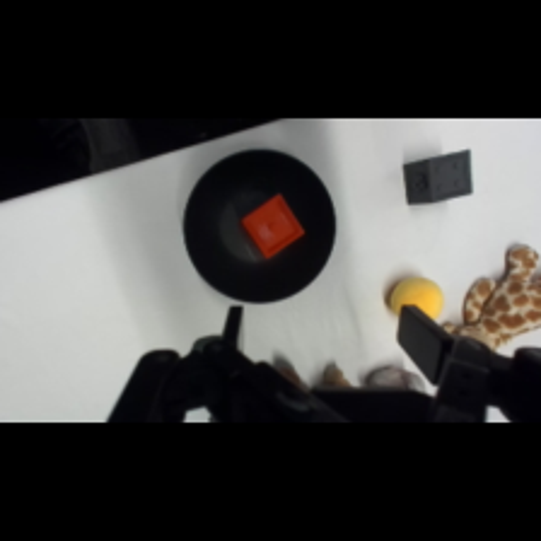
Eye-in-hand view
Reading the photo left to right like a line of English text, do you come to the giraffe before or after the photo's centre?
=> after
Which border of the frame, right or left, lies nearest the giraffe?
=> right
